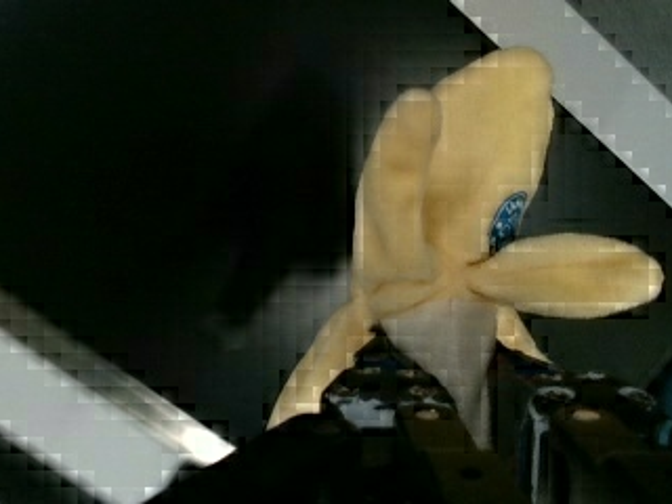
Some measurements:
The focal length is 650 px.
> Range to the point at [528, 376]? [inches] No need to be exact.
About 6 inches.
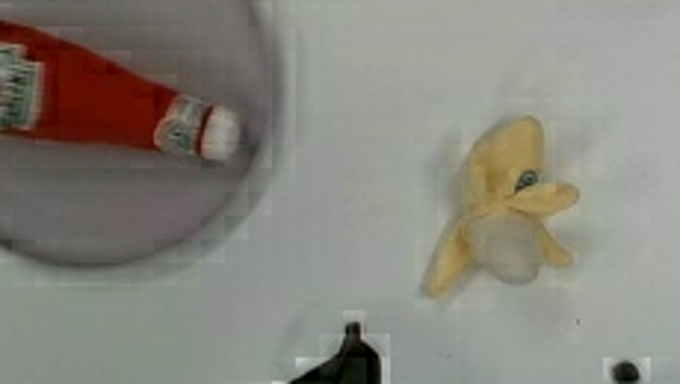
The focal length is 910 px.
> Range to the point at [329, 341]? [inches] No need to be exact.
About 23 inches.
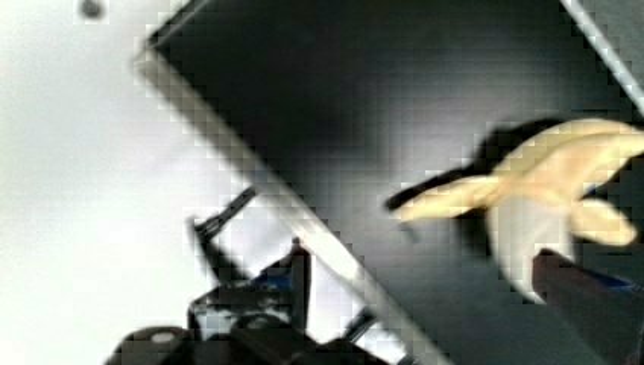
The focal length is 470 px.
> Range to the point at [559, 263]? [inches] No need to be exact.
About 6 inches.
